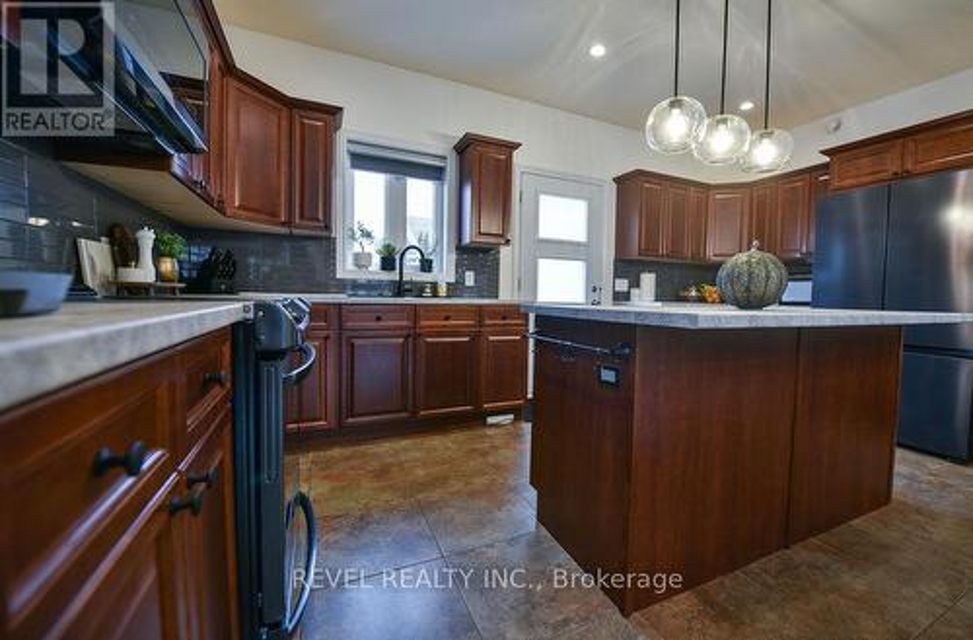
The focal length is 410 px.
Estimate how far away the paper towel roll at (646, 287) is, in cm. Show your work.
Opposite edges: (648, 271), (647, 302)
Actual size ≈ 31.8 cm
Apparent size = √((648 - 647)² + (302 - 271)²) = 31 px
Distance = focal length · actual size / apparent size = 410 · 31.8 / 31 = 420.6 cm
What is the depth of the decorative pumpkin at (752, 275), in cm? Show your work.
Opposite edges: (716, 278), (788, 278)
Actual size ≈ 26.5 cm
Apparent size = 788 - 716 = 72 px
Distance = focal length · actual size / apparent size = 410 · 26.5 / 72 = 150.9 cm
